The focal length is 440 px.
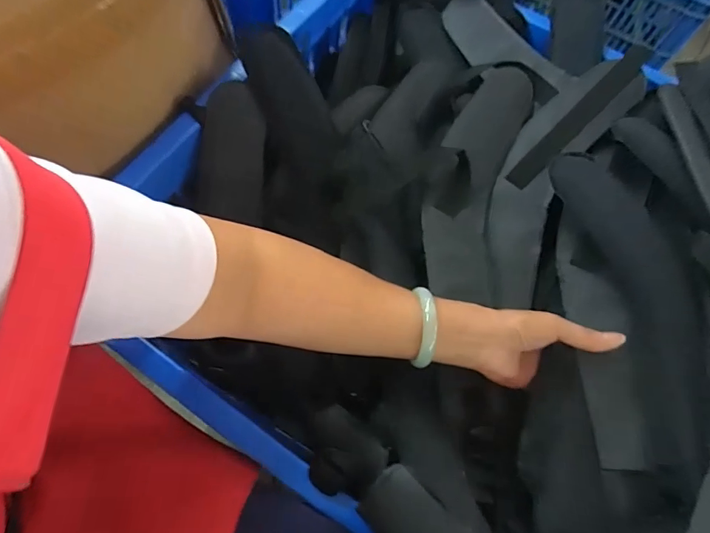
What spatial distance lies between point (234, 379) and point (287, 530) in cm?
15.3

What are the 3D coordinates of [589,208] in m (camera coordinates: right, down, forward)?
(0.238, -0.059, 0.451)

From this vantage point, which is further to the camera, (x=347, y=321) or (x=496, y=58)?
(x=496, y=58)

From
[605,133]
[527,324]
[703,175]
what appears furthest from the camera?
[605,133]

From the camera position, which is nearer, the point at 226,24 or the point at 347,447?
the point at 347,447

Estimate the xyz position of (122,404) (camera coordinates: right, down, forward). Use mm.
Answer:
(-192, 114, 363)

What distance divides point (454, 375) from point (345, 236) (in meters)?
0.19

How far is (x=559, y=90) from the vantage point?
534 mm

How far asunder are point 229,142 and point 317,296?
24.3 centimetres

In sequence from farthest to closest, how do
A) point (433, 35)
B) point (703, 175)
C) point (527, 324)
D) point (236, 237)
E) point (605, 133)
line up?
point (433, 35) > point (605, 133) > point (703, 175) > point (527, 324) > point (236, 237)

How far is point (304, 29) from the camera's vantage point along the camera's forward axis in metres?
0.59

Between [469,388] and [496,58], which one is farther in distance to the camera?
[496,58]

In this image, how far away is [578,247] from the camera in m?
0.45

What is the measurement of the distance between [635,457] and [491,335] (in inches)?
6.26

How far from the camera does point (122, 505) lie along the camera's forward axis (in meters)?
0.32

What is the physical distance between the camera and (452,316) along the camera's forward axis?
0.39 metres

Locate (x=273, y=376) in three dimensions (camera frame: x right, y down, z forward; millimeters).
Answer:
(-83, 112, 448)

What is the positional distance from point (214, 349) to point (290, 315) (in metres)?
0.12

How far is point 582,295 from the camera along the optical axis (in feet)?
1.46

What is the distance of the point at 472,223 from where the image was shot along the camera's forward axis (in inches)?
18.93

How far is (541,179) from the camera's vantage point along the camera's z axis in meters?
0.49

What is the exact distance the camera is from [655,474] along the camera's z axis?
372mm

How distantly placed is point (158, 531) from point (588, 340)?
37.7 centimetres
